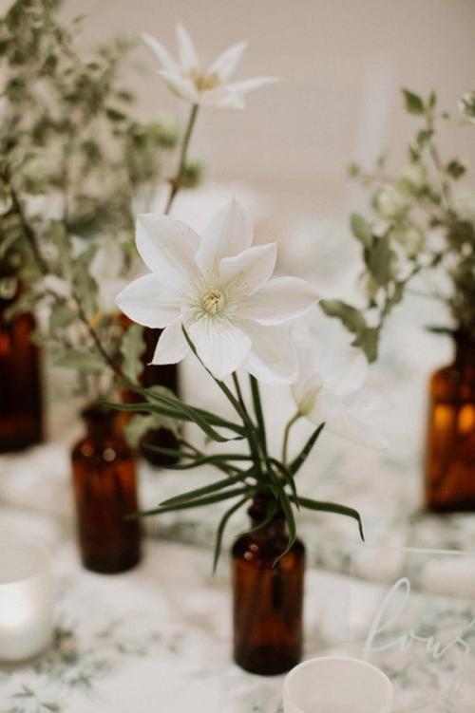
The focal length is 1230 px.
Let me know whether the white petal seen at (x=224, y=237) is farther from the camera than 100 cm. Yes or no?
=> no
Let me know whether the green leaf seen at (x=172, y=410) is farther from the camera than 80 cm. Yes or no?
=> no
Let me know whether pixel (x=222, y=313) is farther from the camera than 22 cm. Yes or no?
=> yes
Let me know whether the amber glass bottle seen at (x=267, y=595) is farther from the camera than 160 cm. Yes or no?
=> no
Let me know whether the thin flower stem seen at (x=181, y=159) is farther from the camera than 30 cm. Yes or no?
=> yes
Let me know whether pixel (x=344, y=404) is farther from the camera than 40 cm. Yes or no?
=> yes
